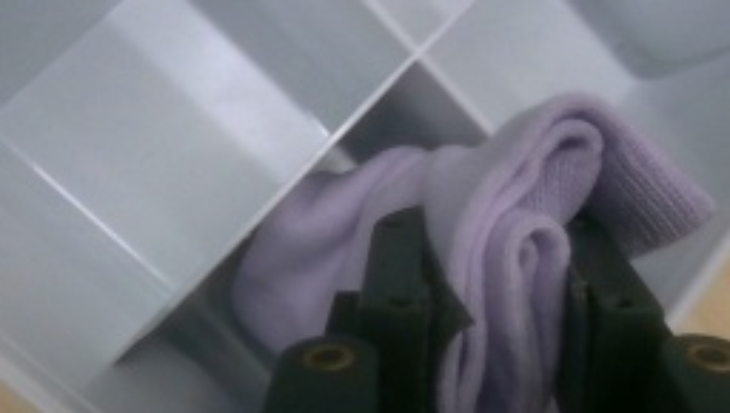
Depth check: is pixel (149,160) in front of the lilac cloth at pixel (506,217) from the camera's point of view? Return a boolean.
false
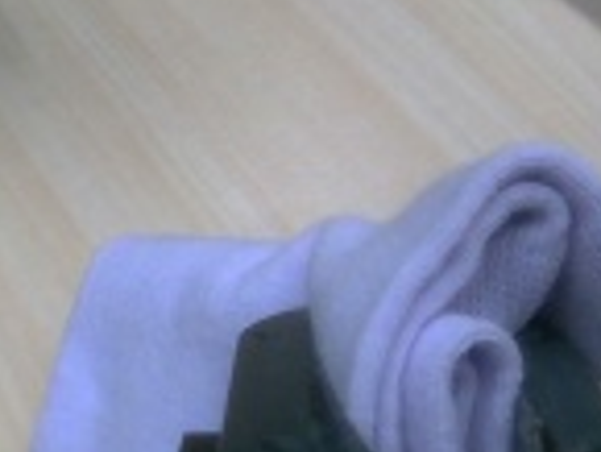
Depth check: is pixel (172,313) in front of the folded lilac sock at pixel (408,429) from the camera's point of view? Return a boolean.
false
